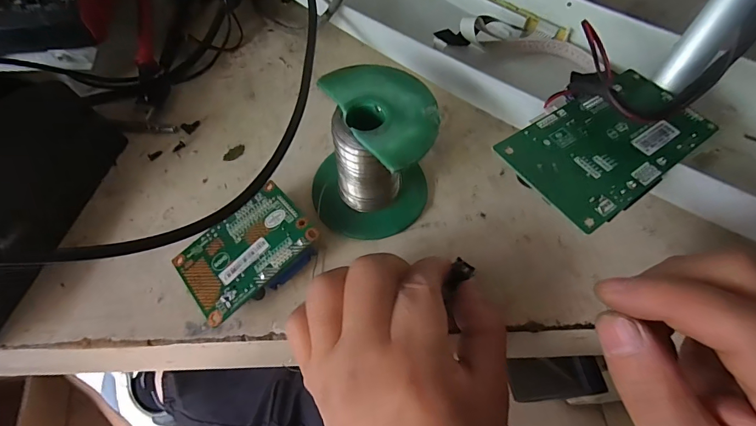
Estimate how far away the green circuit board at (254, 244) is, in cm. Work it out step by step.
Edge pixels: (191, 296), (296, 208)
True size ≈ 7.5 cm
Size in pixels = sqrt((296 - 191)^2 + (296 - 208)^2) = 137 px
Focal length ≈ 390 px
Distance = focal length * true size / size in pixels = 390 * 7.5 / 137 = 21.4 cm
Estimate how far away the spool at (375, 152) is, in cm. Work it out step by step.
Edge pixels: (375, 64), (375, 240)
True size ≈ 9.6 cm
Size in pixels = 240 - 64 = 176 px
Distance = focal length * true size / size in pixels = 390 * 9.6 / 176 = 21.3 cm
